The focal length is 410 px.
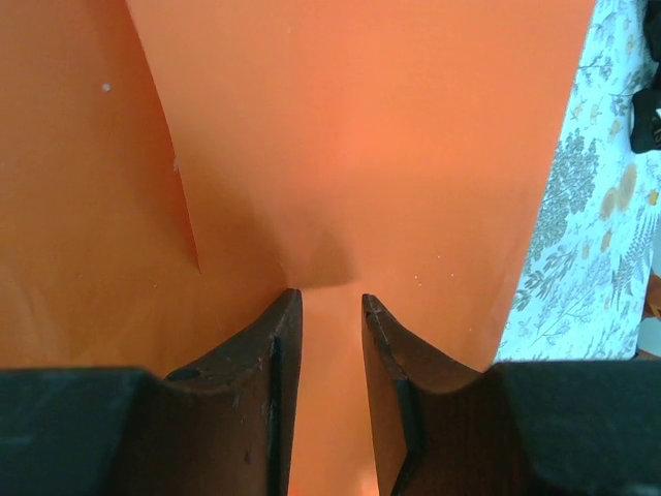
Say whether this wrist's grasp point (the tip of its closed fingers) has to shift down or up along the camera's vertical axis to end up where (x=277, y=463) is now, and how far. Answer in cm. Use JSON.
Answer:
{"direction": "down", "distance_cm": 3.3}

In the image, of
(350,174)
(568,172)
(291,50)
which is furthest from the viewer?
(568,172)

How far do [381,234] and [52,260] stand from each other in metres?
0.118

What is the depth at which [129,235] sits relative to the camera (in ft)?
0.413

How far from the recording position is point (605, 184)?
0.348 metres

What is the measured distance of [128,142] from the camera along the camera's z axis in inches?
4.72

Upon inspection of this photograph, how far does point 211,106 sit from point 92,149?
3.7 centimetres

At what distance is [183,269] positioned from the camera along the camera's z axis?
13.9 cm

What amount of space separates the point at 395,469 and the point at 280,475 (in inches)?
1.65

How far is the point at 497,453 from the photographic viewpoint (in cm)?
3.6

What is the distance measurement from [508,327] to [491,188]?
13.7 cm

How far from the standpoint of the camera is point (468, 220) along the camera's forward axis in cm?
20.0

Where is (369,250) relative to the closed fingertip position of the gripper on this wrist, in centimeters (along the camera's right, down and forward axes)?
(1.7, -1.8, 2.2)

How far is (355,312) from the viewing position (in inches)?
6.96

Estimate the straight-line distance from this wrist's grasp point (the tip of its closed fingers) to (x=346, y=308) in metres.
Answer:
0.026

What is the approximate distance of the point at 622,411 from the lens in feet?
0.101

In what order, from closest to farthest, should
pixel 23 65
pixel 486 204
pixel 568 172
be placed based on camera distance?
pixel 23 65, pixel 486 204, pixel 568 172

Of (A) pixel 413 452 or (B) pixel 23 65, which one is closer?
(A) pixel 413 452

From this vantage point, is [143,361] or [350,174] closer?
[143,361]

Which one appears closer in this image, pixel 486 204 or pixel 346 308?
pixel 346 308

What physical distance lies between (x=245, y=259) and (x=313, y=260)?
2.7cm

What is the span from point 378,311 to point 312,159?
0.202 ft

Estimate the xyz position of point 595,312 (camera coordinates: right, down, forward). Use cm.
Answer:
(27.1, 6.4, 40.3)

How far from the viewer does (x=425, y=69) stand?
165 mm

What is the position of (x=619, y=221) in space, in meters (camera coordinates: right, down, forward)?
(0.283, -0.026, 0.388)

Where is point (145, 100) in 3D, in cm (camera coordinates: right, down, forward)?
(-5.4, -4.4, 12.0)

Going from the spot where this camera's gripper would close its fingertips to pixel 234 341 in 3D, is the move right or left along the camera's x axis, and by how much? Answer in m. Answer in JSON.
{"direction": "left", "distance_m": 0.023}
